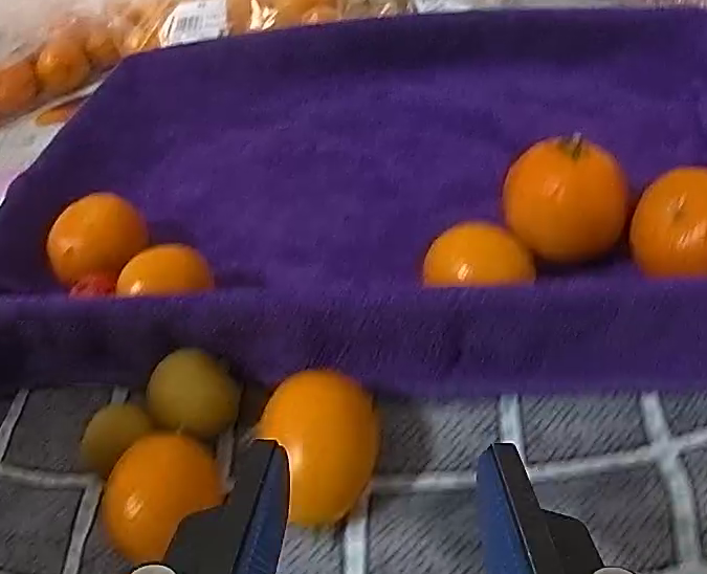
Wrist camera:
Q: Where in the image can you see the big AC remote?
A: No big AC remote visible
Q: Find the purple towel and give the pixel.
A: (x=370, y=129)
